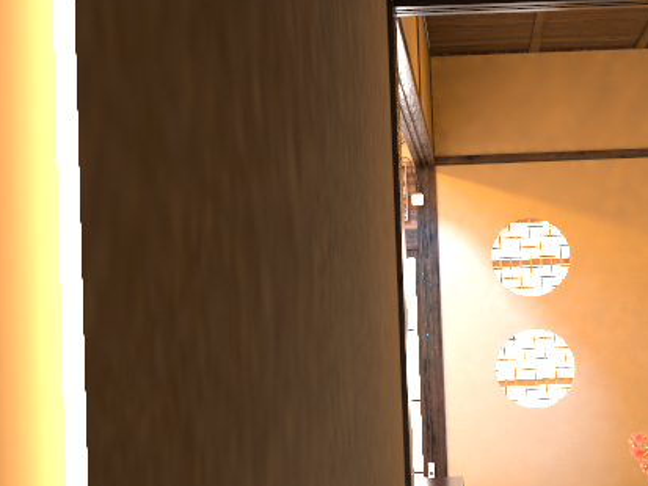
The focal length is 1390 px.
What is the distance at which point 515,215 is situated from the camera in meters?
7.38

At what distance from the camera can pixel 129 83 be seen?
30.8 inches

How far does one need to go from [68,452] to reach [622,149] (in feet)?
14.5

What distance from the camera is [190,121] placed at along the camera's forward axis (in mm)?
949

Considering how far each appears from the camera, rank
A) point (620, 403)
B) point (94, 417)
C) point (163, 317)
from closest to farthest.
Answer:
point (94, 417) < point (163, 317) < point (620, 403)

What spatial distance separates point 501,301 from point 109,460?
674 centimetres

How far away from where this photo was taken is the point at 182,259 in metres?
0.90

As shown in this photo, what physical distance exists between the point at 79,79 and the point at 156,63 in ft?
0.56

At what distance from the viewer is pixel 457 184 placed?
292 inches

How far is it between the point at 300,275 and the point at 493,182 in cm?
598

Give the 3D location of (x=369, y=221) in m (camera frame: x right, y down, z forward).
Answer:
(0.09, -0.04, 2.58)

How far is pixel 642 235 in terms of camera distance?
7305 millimetres

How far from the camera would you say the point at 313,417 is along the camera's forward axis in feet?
5.15

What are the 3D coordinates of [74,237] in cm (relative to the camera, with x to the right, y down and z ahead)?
(-64, -1, 371)

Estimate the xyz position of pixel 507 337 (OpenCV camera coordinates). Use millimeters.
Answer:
(976, 507, 7356)

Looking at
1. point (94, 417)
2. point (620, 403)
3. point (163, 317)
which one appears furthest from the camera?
point (620, 403)

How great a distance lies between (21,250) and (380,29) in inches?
96.7

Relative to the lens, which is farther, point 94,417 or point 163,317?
point 163,317

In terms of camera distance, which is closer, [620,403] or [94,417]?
[94,417]

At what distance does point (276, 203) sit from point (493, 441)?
616 cm

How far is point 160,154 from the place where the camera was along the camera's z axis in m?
0.85

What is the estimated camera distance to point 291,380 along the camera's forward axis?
1.40 metres
